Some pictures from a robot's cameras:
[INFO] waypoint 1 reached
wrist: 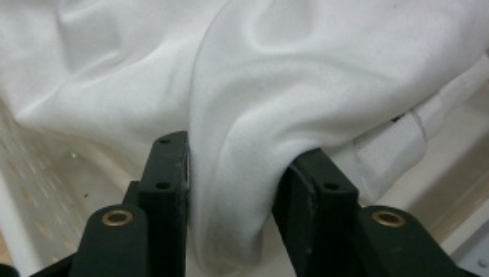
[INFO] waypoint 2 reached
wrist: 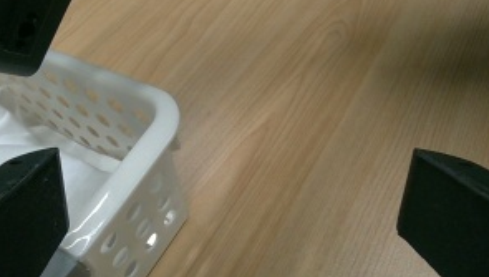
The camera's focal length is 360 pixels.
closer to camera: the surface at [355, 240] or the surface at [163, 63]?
the surface at [355, 240]
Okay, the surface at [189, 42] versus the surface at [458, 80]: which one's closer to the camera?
the surface at [458, 80]
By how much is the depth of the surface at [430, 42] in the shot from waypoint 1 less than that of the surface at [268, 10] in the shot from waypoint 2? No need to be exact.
22cm
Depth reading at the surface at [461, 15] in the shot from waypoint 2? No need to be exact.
29cm
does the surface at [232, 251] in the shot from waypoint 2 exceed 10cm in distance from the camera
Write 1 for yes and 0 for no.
1
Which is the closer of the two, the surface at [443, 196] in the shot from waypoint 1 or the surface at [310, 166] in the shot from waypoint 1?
the surface at [310, 166] in the shot from waypoint 1
